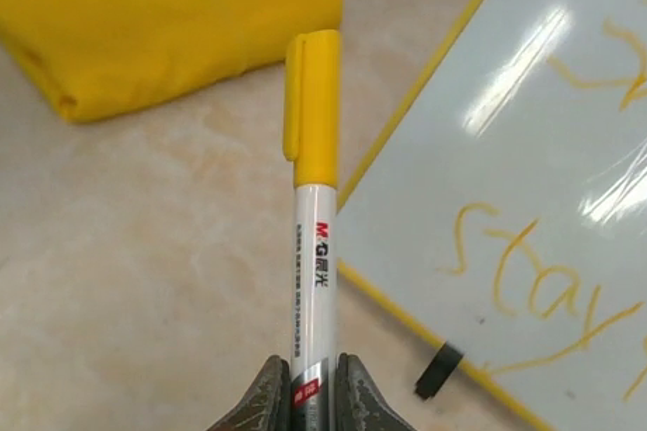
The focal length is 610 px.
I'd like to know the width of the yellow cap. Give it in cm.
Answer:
1.3
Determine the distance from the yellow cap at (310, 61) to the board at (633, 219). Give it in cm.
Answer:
23.2
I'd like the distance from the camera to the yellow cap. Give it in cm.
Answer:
14.5
